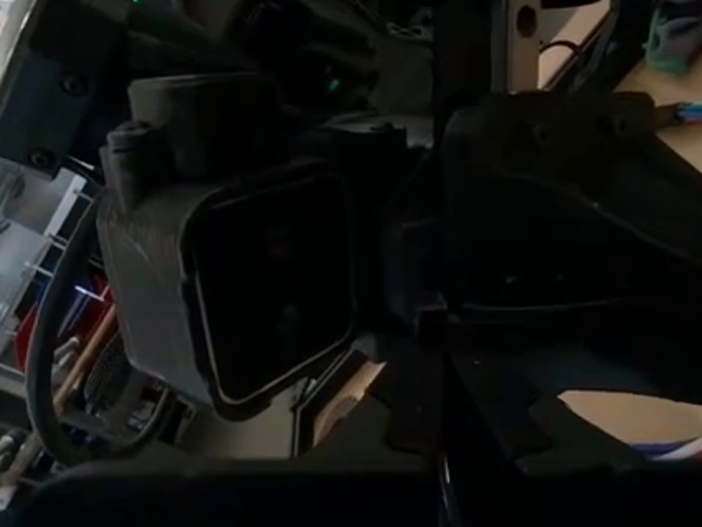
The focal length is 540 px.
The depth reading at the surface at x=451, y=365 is 84 mm.
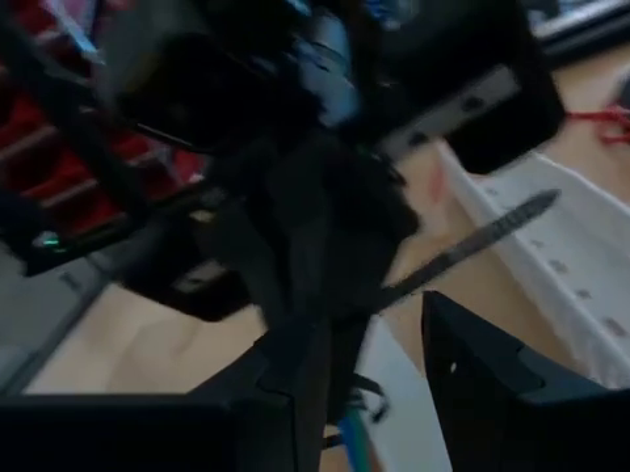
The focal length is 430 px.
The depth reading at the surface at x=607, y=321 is 200 mm.
